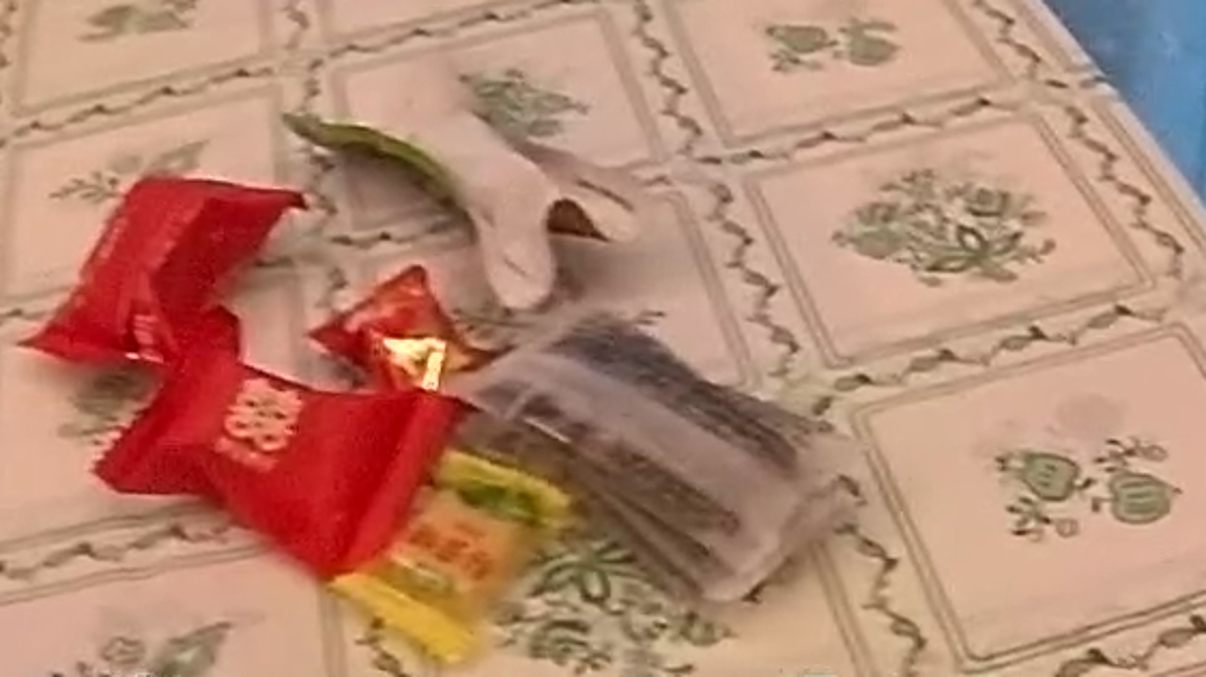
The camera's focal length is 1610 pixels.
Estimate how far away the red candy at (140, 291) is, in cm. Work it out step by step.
Real size ≈ 5.8 cm
Endpoints: (84, 364), (225, 182)
Size in the image = √((225 - 84)² + (364 - 182)²) = 230 px
Depth = focal length × real size / size in the image = 1610 × 5.8 / 230 = 40.6 cm
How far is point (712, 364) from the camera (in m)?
0.374
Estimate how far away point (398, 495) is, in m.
0.347
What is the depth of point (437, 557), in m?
0.331
